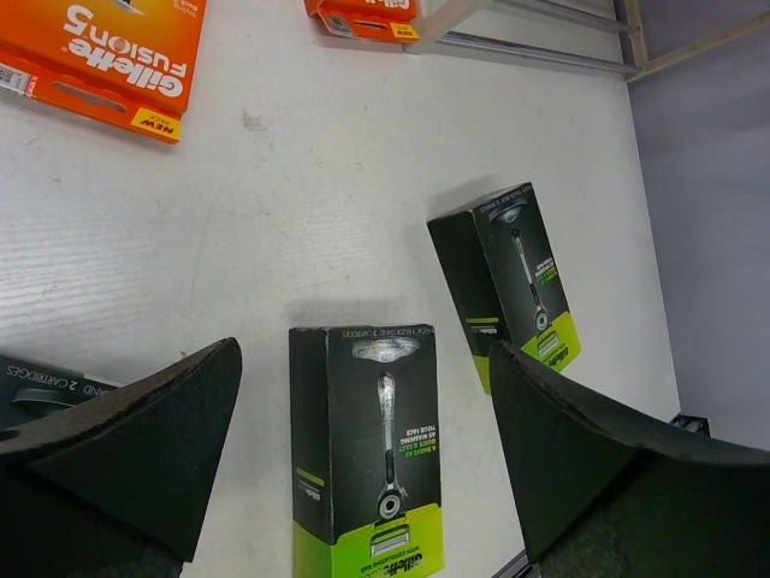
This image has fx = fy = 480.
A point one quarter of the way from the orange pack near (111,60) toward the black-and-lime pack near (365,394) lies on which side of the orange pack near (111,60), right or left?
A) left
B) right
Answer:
B
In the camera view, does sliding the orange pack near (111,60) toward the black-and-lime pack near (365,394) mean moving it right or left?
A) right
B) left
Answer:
A
